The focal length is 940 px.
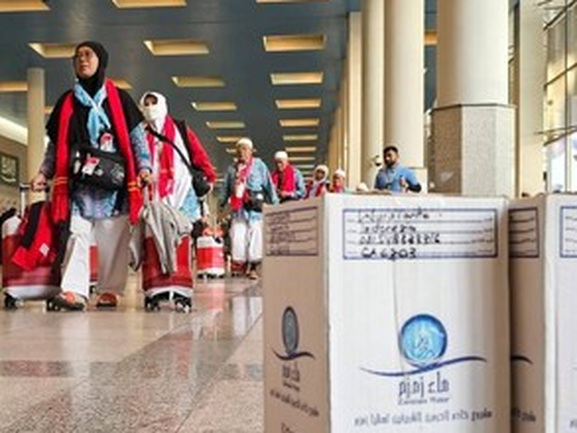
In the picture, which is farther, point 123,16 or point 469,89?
point 123,16

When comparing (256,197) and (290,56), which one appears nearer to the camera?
(256,197)

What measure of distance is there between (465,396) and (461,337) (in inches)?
3.4

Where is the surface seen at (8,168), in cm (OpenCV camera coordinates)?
(-1421, -245, 4670)

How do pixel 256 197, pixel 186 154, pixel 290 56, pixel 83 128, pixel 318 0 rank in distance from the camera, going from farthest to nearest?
pixel 290 56 → pixel 318 0 → pixel 256 197 → pixel 186 154 → pixel 83 128

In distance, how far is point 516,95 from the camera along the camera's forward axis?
2647 centimetres

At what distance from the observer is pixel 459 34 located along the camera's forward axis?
32.6 ft

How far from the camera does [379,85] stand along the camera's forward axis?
20.2 m

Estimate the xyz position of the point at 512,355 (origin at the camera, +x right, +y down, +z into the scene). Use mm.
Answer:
(331, 206, 1449)

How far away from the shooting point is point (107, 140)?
7.28 m

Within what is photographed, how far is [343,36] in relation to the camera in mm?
27976

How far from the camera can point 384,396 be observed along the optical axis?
4.51 ft

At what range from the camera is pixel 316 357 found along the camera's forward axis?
139 cm

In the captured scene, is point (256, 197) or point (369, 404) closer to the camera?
point (369, 404)

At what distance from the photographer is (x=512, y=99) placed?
87.6ft

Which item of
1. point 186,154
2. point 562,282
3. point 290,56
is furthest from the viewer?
point 290,56

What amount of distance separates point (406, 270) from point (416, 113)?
1344cm

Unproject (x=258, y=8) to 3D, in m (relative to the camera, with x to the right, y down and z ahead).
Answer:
(-0.80, -5.54, 25.02)

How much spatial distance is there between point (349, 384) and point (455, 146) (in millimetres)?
8733

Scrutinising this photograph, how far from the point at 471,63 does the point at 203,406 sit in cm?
747

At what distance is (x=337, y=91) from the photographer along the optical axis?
37891 millimetres

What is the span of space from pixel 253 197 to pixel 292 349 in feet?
42.7

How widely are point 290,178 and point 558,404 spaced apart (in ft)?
53.9
